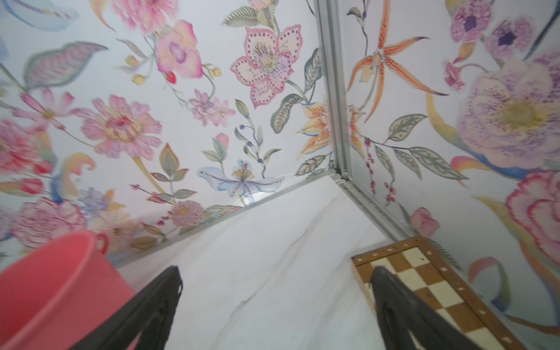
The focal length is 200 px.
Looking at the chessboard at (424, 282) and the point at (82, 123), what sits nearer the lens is the chessboard at (424, 282).
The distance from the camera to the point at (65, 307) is 10 inches.
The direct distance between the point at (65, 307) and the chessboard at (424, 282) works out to 19 inches.
